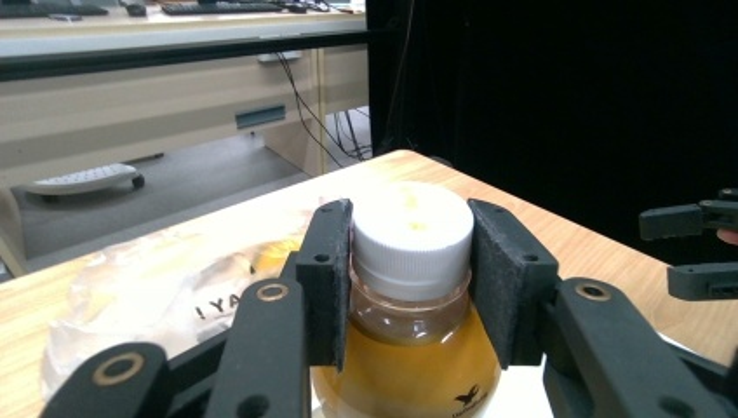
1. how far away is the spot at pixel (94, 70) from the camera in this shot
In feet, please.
Estimated at 2.8 ft.
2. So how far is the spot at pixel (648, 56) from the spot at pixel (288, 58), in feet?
I get 3.9 ft.
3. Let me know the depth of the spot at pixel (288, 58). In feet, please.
Maybe 4.9 ft.
